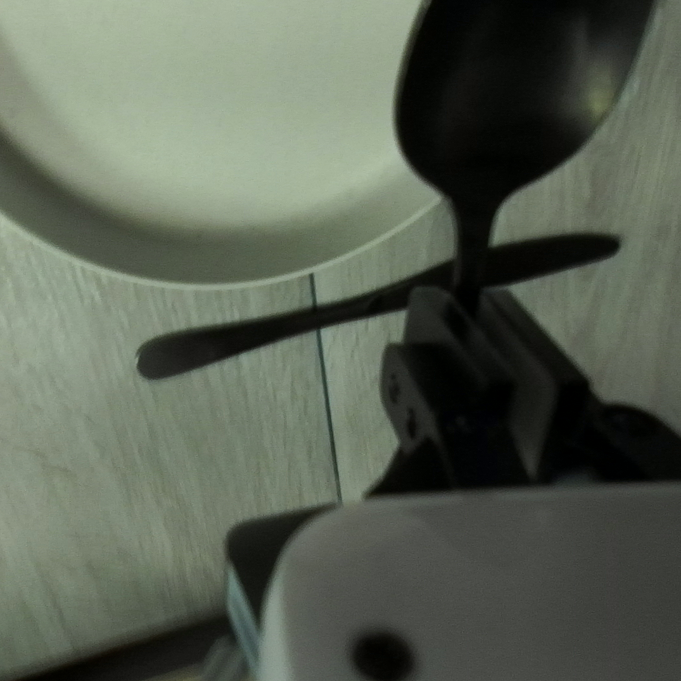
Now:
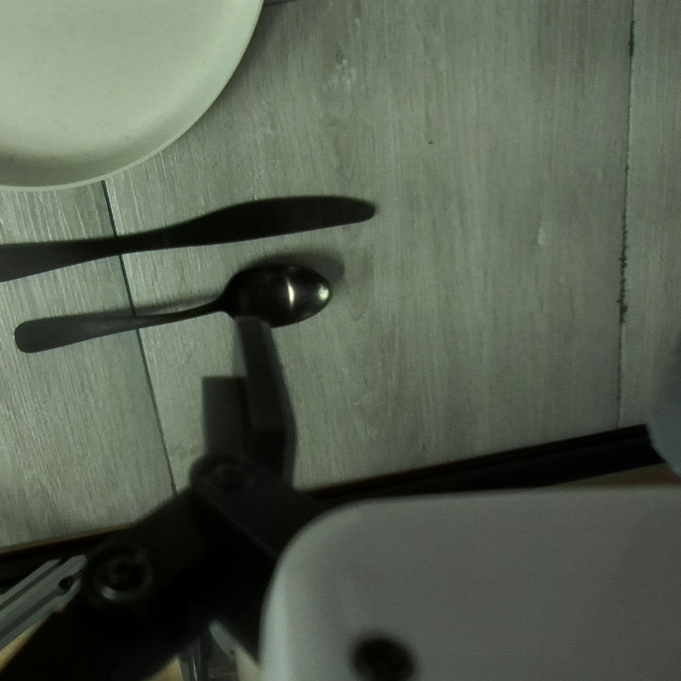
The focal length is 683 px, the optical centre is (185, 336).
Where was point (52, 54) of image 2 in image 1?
[262, 96]
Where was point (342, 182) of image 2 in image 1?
[589, 217]
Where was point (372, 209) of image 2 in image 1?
[615, 243]
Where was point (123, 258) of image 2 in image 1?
[321, 330]
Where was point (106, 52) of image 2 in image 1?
[334, 88]
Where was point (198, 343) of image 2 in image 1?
hidden
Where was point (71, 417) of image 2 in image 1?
[244, 497]
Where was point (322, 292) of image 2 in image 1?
hidden
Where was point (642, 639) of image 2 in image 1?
on the gripper
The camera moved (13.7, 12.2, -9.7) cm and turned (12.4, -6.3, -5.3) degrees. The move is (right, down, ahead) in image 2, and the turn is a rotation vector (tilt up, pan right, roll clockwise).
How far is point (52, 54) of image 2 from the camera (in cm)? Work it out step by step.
In image 1: (262, 96)
Lens distortion: small
Corrected for the turn = (262, 96) rotated by (-12.4, 6.3, 5.3) degrees = (348, 261)
Shift in x = 348 − 52 = 296 px
Pixels from centre = 348 − 185 = 163 px
Depth = (focal length × move right − pixels from centre × move ahead) / shift = (683 × 13.7 − 163 × (-9.7)) / 296 = (9357.1 − (-1581.1)) / 296 = 10938.2 / 296 = 37.0 cm
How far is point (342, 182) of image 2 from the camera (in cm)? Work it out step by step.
In image 1: (589, 217)
Lens distortion: small
Corrected for the turn = (589, 217) rotated by (-12.4, 6.3, 5.3) degrees = (697, 407)
Shift in x = 697 − 342 = 355 px
Pixels from centre = 697 − 185 = 512 px
Depth = (focal length × move right − pixels from centre × move ahead) / shift = (683 × 13.7 − 512 × (-9.7)) / 355 = (9357.1 − (-4966.4)) / 355 = 14323.5 / 355 = 40.3 cm
